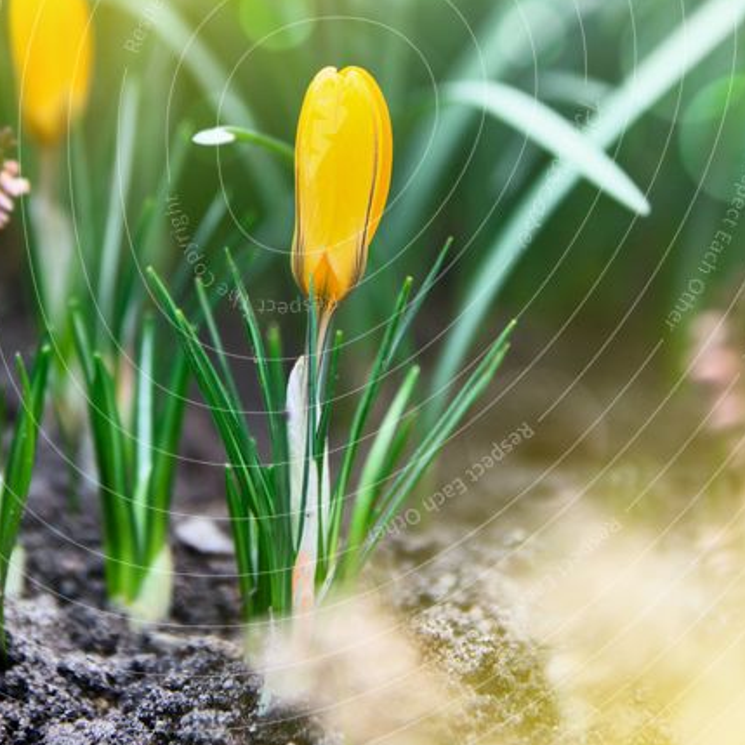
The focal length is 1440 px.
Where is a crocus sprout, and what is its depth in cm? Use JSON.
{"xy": [299, 407], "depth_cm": 22.1}
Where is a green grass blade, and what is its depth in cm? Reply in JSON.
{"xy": [549, 136], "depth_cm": 25.2}
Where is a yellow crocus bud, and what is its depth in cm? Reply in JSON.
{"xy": [339, 181], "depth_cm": 21.0}
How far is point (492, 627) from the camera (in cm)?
24.5
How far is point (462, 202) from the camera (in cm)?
28.6
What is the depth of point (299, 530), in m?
0.228
